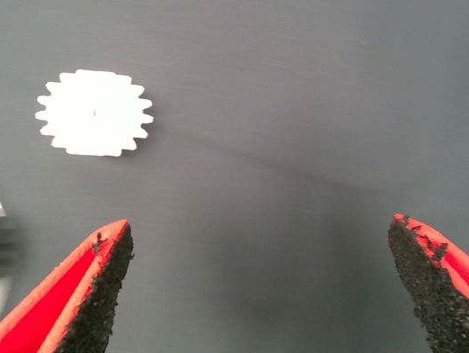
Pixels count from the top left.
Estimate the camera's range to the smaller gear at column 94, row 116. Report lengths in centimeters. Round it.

18 centimeters

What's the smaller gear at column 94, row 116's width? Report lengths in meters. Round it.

0.06 meters

